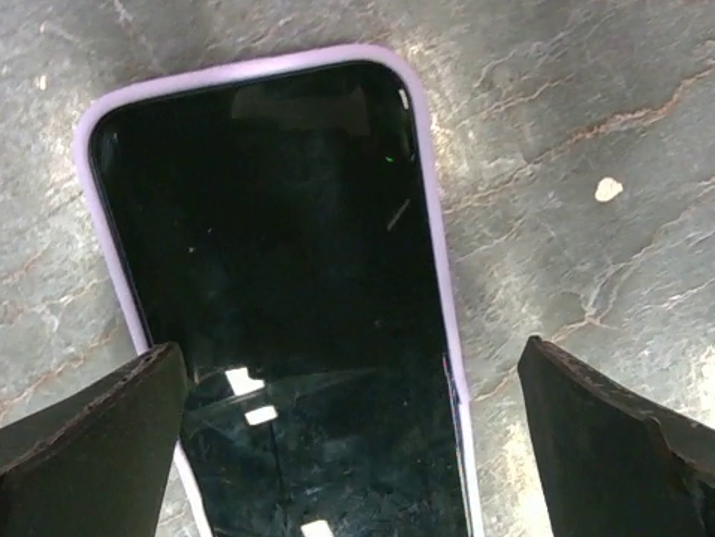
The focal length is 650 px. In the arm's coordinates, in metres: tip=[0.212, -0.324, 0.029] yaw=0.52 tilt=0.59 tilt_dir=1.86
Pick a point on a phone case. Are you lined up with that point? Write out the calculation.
Phone case: pixel (349, 53)
Going straight down, the gripper lands at: (349, 344)
Offset right in the image ≈ -0.001 m
Offset up in the image ≈ 0.067 m
Image right, in the arm's axes = (cos(yaw), sin(yaw)) = (cos(0.52), sin(0.52)) = (0.868, 0.497)
Image up, in the arm's axes = (-sin(yaw), cos(yaw)) = (-0.497, 0.868)
Move = offset right * image right + offset up * image up = -0.001 * (0.868, 0.497) + 0.067 * (-0.497, 0.868) = (-0.034, 0.058) m
New position = tip + move = (0.212, -0.324) + (-0.034, 0.058) = (0.178, -0.266) m
Distance to move = sqrt((-0.034)^2 + 0.058^2) = 0.067 m
Lined up (within 0.02 m)? 0.067 >= 0.02, so no
